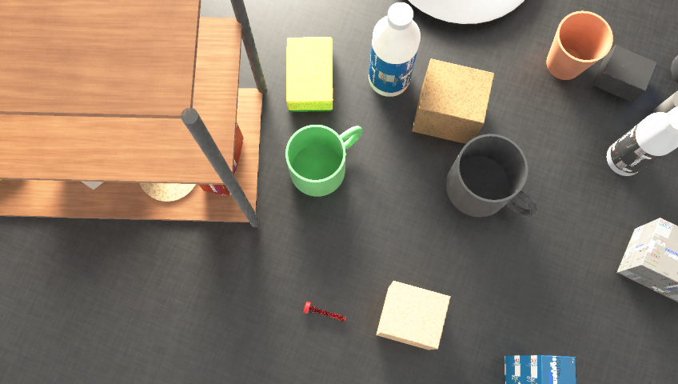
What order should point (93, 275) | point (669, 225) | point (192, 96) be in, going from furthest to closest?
point (93, 275) > point (669, 225) > point (192, 96)

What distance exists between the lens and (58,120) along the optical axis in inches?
29.77

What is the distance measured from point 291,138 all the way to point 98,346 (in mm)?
375

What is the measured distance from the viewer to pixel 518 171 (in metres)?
0.907

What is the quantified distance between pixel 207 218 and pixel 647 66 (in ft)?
2.110

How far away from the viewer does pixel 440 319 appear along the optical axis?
2.720 feet

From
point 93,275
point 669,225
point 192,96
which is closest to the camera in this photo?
point 192,96

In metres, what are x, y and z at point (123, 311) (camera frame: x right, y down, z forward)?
(-0.288, 0.160, 0.924)

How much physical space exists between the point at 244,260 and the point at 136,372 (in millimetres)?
201

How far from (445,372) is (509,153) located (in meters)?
0.300

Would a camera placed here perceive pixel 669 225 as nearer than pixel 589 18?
Yes

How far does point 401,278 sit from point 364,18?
0.388m

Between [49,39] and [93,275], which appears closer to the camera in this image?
[49,39]

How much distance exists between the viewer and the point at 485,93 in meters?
0.897

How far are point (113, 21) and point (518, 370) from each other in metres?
0.602

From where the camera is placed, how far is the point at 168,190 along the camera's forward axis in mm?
951

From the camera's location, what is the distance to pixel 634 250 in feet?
2.977

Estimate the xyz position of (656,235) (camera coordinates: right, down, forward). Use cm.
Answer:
(39.8, 5.5, 86.7)

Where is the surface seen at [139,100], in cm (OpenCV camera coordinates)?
(-15.5, -7.1, 53.7)

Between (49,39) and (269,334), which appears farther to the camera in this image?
(269,334)

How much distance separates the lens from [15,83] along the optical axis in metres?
0.540

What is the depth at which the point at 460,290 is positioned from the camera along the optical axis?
93.0 centimetres

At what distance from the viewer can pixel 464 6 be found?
101.9cm
